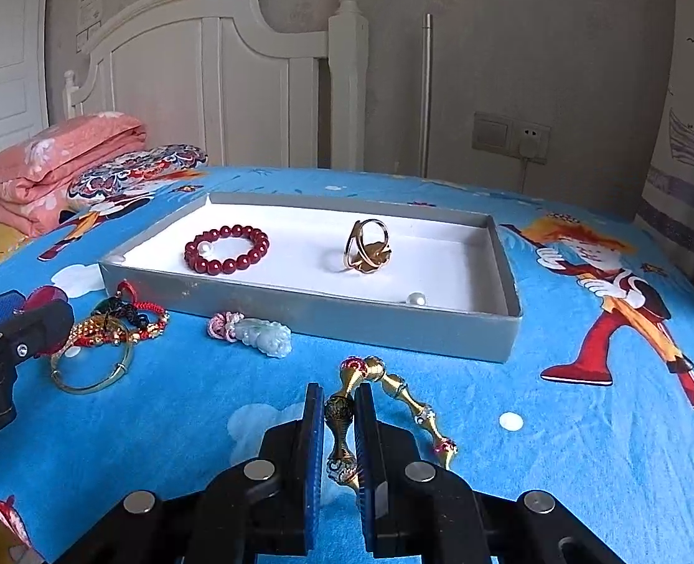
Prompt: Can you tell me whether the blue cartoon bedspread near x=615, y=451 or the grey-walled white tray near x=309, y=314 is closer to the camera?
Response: the blue cartoon bedspread

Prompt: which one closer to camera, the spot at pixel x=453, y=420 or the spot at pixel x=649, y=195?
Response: the spot at pixel x=453, y=420

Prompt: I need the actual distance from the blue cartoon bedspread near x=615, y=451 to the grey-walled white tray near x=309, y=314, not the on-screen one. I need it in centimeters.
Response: 18.8 cm

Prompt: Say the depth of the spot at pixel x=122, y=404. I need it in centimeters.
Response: 17.3 cm

